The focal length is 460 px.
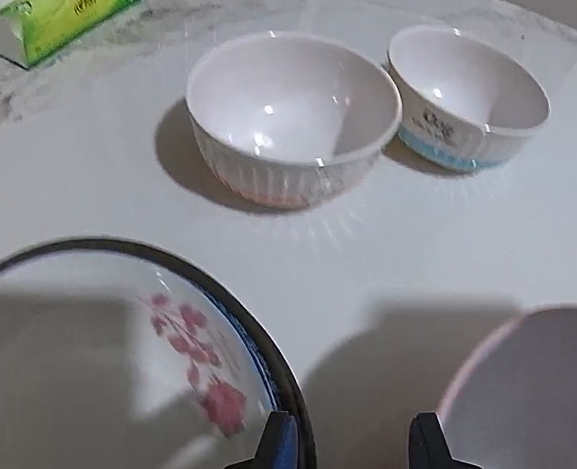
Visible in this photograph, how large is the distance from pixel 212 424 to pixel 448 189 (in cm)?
21.0

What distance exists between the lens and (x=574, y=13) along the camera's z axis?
981 millimetres

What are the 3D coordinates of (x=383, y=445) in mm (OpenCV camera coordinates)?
(43, 98, 198)

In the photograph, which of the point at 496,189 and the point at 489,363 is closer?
the point at 489,363

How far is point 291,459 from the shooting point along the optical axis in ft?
0.334

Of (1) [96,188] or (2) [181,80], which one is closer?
(1) [96,188]

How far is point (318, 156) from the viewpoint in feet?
0.957

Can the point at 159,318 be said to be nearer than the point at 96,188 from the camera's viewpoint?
Yes

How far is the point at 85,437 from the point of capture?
178 mm

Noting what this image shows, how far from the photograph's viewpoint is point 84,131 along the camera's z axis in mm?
297

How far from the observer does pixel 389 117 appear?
0.799 ft

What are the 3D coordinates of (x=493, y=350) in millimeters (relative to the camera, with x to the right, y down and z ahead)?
(74, 41, 153)

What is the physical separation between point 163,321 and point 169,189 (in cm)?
10.1

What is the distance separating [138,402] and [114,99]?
22.4cm

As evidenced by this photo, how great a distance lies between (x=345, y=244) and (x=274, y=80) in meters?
0.114

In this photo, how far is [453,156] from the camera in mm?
270

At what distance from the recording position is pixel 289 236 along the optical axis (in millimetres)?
260

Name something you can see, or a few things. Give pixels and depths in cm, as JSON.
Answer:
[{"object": "pink-based bowl", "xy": [292, 128], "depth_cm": 29.4}, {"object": "blue-based bowl", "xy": [465, 98], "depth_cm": 33.0}, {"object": "pink-rimmed plate", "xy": [575, 437], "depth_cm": 16.6}, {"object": "floral plate", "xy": [70, 399], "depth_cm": 18.5}, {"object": "green tissue box", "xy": [66, 4], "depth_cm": 32.4}]
